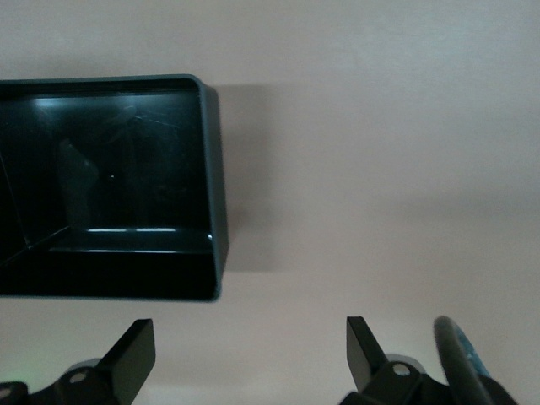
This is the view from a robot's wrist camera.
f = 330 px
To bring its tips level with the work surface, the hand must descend 11 inches.
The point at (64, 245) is 1 inch above the work surface.
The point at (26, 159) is 1 inch above the work surface.
